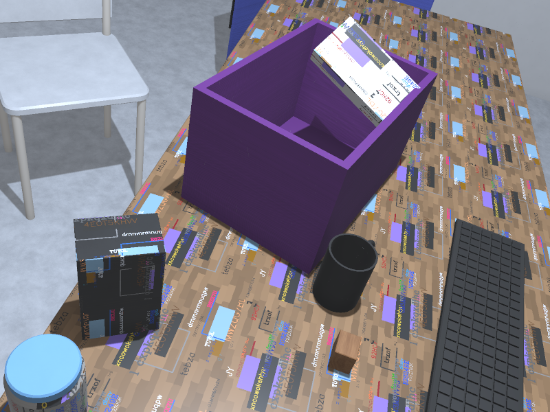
Prompt: Would you say the keyboard at [480, 325] sits under 40 centimeters away from the camera?
A. No
B. Yes
Response: A

Prompt: The mug at [341, 280] is how far from the box at [363, 71]?
A. 37.0 centimeters
B. 18.6 centimeters
Response: A

Prompt: Which of the mug at [341, 280] and the box at [363, 71] is at the front, depth-wise?
A. the mug
B. the box
Response: A

Prompt: Which of these is closer to the viewer: the spot at [142, 220] or the spot at [148, 178]?
A. the spot at [142, 220]
B. the spot at [148, 178]
Response: A

Prompt: Please compute the straight-line distance between the spot at [351, 262] and the keyboard at [480, 325].
A. 15.0 centimeters
B. 10.2 centimeters
C. 32.3 centimeters
D. 22.0 centimeters
Response: D

Prompt: i need the depth for the spot at [351, 262]
A. 50.3 centimeters
B. 85.9 centimeters
Response: B

Prompt: Depth of the spot at [334, 152] from the viewer?
A. 14.7 centimeters
B. 29.0 centimeters
C. 113.3 centimeters
D. 57.3 centimeters
Response: C

Prompt: Tell me the distance between the camera and the spot at [92, 55].
A. 411.1 centimeters
B. 609.4 centimeters
C. 187.1 centimeters
D. 277.3 centimeters
Response: C

